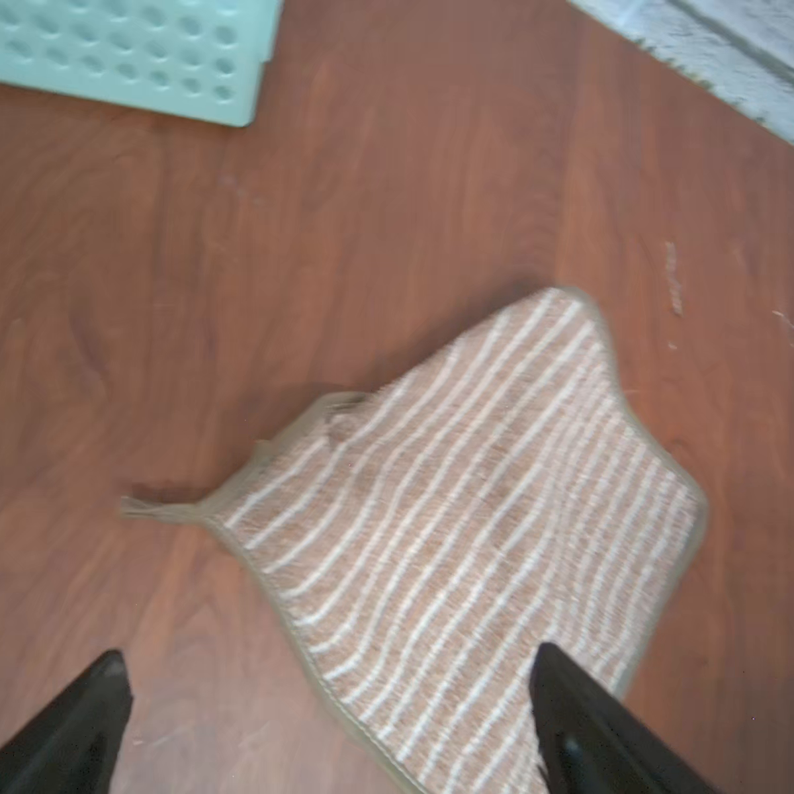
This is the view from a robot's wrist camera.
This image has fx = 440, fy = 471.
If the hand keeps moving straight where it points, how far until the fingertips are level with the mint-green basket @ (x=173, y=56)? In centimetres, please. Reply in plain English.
Depth-wise, along the approach, the mint-green basket lies in front of the fingers by 18.9 cm.

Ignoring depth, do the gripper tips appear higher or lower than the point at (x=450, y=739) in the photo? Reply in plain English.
The gripper tips are higher in the photo.

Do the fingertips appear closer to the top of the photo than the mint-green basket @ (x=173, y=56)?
No.

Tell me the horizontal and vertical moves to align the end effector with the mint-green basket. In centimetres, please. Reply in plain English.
To point right at the mint-green basket, I need to shift 7.5 cm to the left and 13.0 cm up.

